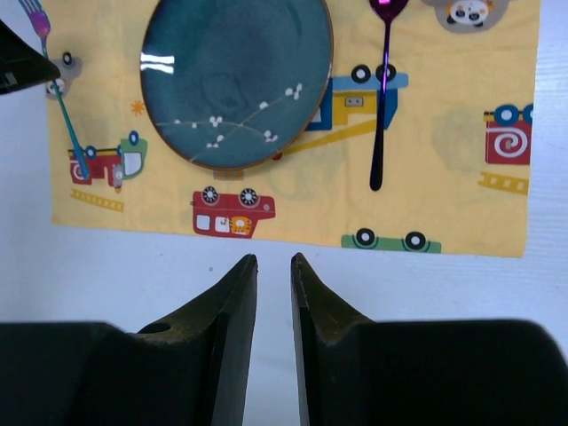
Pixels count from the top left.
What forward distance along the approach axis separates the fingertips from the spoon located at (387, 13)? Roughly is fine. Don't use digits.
twenty-six centimetres

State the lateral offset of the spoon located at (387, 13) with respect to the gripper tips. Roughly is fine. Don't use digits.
right: ten centimetres

